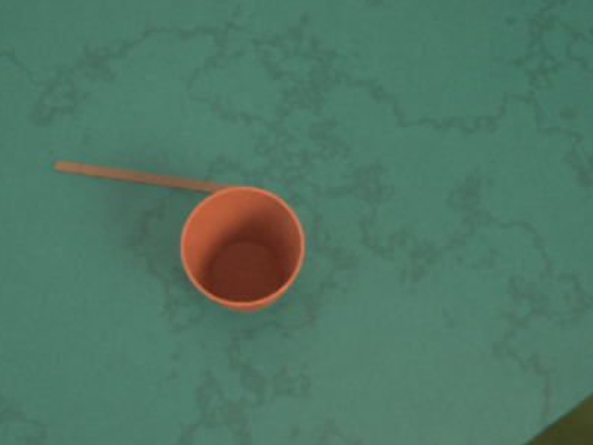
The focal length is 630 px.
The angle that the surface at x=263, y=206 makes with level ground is 84 deg.
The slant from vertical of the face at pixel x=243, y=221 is 9 deg.
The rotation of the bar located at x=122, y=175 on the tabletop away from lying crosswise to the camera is 8 deg.
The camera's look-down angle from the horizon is 71 deg.
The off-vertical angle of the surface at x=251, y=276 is 90 deg.
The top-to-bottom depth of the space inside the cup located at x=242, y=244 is 4 in.
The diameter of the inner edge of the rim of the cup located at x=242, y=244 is 3 in.
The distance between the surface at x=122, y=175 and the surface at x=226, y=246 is 4 in.
